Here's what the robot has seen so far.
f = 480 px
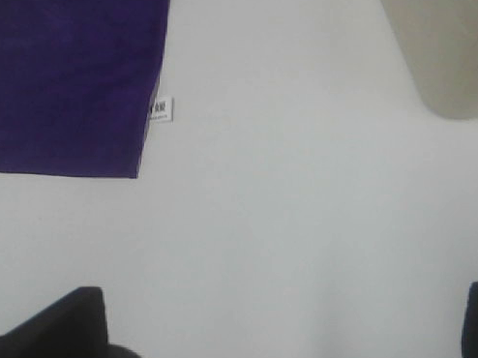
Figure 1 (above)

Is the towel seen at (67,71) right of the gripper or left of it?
Left.

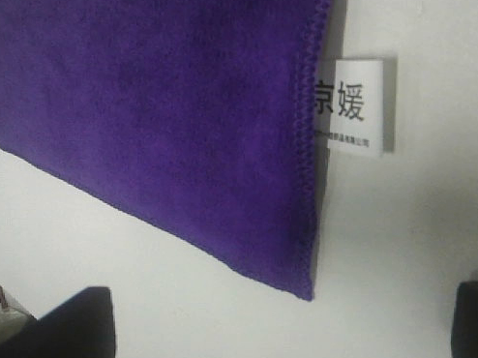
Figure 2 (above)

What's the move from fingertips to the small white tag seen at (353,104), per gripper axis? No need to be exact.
2 cm to the right, then 5 cm up, then 2 cm forward.

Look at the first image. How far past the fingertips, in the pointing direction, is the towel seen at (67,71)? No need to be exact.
32 cm.

